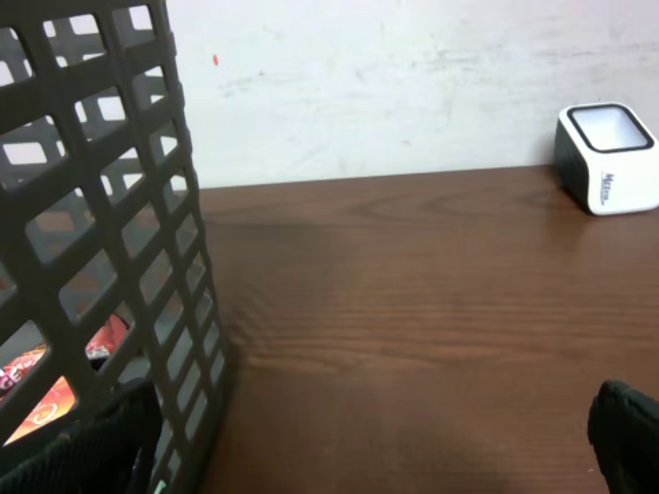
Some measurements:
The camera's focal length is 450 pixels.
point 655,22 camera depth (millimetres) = 481
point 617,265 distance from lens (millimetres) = 378
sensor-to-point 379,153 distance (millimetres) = 601
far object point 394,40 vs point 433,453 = point 394,40
